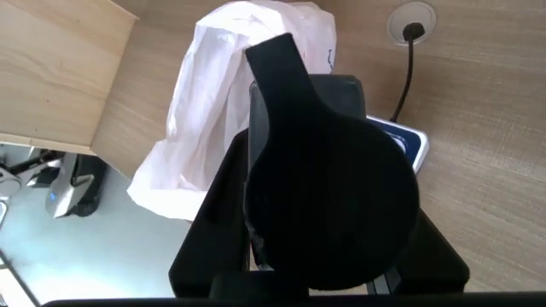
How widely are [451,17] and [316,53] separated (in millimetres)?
166

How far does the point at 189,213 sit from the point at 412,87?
0.317 m

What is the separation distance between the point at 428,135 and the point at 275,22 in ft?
0.728

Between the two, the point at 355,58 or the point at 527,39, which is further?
the point at 355,58

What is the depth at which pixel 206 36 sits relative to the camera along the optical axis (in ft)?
1.316

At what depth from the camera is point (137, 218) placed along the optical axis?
160.0 cm

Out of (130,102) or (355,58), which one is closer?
(355,58)

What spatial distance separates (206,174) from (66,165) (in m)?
1.647

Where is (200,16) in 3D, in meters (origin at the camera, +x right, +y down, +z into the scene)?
(-0.144, -0.275, 0.559)

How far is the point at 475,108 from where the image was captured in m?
0.304

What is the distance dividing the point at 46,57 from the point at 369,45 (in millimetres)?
581

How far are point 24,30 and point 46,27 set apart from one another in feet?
0.110

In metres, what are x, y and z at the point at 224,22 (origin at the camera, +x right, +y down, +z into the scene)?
(-0.064, -0.178, 0.379)

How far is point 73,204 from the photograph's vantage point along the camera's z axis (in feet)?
5.536

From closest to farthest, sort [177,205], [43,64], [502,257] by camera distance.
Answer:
[502,257], [177,205], [43,64]

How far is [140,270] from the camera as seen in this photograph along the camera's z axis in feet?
4.965

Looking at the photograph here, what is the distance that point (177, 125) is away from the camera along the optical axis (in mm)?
448

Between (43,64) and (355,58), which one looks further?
(43,64)

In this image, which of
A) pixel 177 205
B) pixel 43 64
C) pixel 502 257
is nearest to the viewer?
pixel 502 257

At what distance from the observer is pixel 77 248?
71.81 inches

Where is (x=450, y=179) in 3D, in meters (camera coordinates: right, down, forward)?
(0.196, 0.029, 0.304)

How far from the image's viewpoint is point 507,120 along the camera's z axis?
0.948 feet

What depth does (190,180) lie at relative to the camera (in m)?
0.448
